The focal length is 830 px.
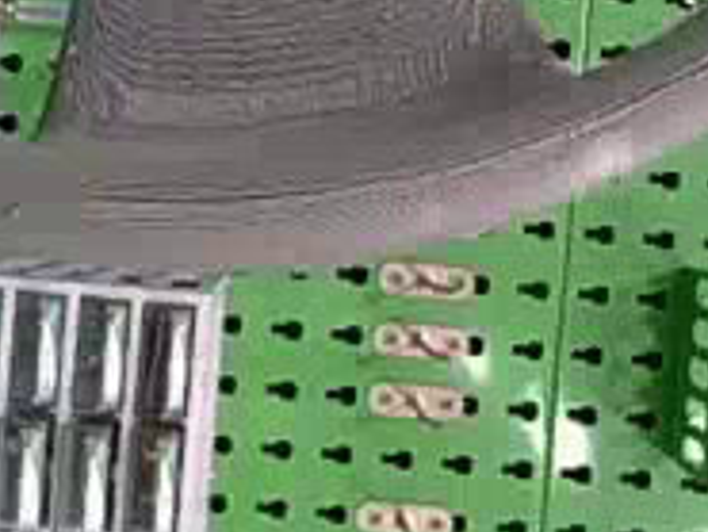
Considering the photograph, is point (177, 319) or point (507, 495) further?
point (507, 495)

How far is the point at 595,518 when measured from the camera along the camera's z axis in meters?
0.72

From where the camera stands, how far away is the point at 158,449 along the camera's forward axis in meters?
0.52

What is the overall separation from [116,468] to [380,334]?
0.25m

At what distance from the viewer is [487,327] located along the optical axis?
69.7 cm

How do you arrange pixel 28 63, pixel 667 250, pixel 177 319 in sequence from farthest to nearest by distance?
pixel 667 250 → pixel 28 63 → pixel 177 319

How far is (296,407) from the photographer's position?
2.268 ft

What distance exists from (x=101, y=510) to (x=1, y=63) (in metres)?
0.38

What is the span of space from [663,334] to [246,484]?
1.201 feet

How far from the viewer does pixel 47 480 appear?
52.3 cm

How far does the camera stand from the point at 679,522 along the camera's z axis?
722 mm

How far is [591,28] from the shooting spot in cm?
68.6

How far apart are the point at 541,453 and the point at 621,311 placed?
135 millimetres

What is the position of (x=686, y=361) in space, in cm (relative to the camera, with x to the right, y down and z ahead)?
(26.2, 7.5, 68.5)

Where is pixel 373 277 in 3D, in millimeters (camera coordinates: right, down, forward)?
(14, 9, 686)

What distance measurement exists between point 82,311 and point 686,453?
1.571 feet

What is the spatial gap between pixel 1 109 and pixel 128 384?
0.930 ft

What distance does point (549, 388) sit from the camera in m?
0.71

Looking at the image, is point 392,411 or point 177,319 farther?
point 392,411

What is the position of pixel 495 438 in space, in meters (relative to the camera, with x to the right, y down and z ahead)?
(0.115, 0.141, 0.706)

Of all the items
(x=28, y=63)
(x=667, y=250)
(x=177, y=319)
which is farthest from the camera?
(x=667, y=250)

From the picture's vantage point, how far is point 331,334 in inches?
27.10
